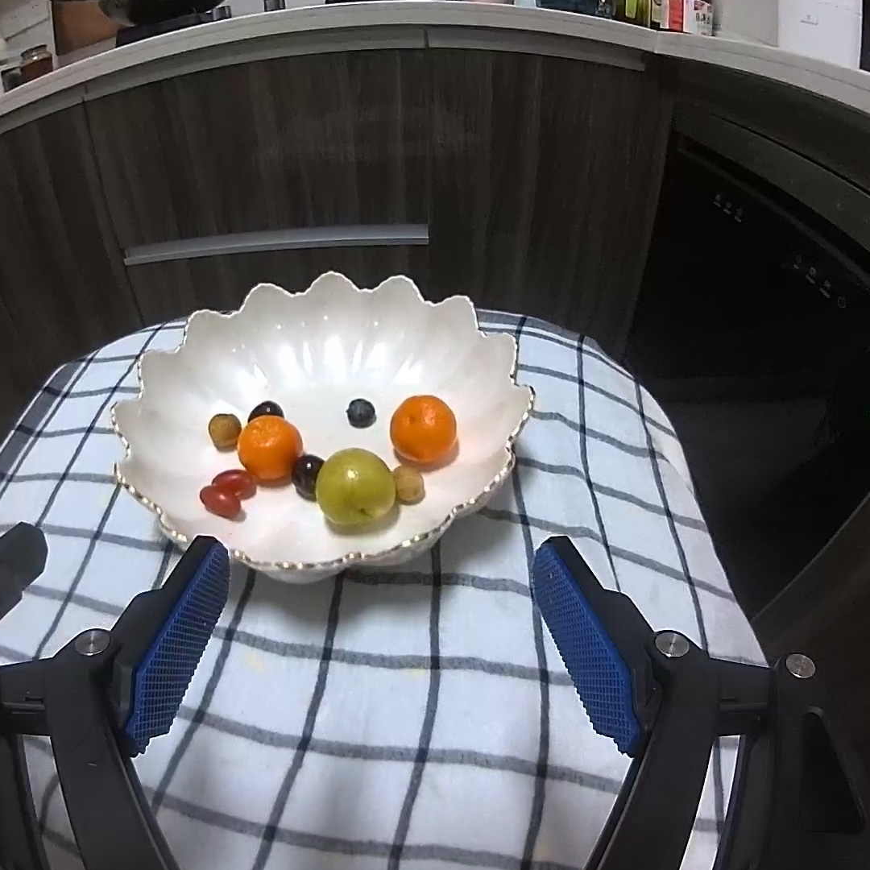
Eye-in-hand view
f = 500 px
If one sentence says the dark appliance at pixel x=792, y=313 is not left of centre and another says the dark appliance at pixel x=792, y=313 is not right of centre, which sentence is wrong, the first or the second? the second
If the dark appliance at pixel x=792, y=313 were pushed directly toward the centre of the photo, which way would it move in the image, right or left? left
